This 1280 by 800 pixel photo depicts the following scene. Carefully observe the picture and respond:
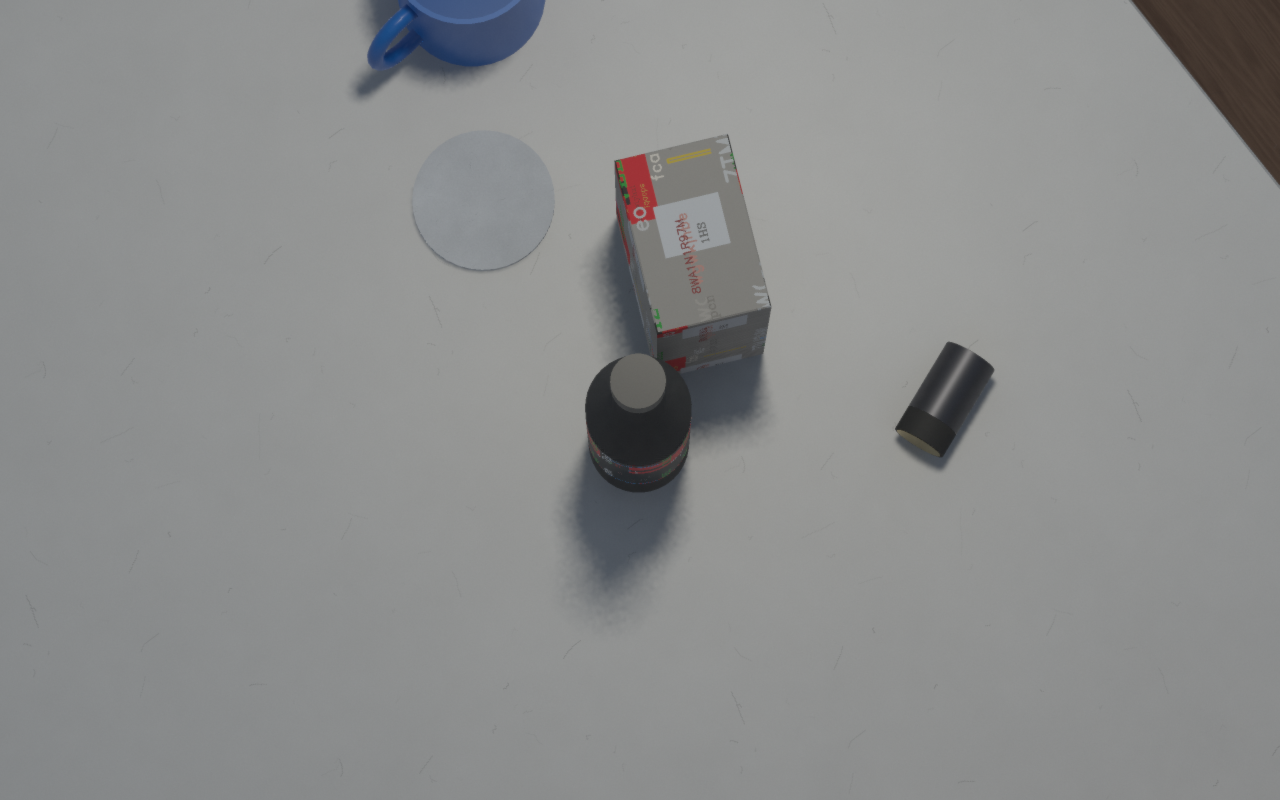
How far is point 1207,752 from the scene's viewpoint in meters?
2.341

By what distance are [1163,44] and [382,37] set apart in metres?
0.475

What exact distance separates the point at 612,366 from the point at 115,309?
0.340 m

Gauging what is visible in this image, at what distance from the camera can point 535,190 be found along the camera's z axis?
239.0cm

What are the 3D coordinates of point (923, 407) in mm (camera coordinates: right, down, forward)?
(167, 4, 2342)

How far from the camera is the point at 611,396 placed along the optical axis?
2.173m

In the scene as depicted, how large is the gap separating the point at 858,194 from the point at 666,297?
0.218m

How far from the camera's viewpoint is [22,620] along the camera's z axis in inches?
92.69

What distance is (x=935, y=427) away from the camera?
2.338 metres

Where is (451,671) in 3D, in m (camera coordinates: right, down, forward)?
(-0.111, 0.160, 2.349)

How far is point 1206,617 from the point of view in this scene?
7.721 feet

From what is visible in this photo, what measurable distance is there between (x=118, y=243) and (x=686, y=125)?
34.9cm

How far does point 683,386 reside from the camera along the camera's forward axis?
2228mm

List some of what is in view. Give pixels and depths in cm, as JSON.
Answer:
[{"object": "bottle", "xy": [638, 423], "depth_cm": 218.8}, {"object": "battery", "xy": [944, 399], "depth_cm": 234.0}]

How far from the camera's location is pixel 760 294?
7.288ft
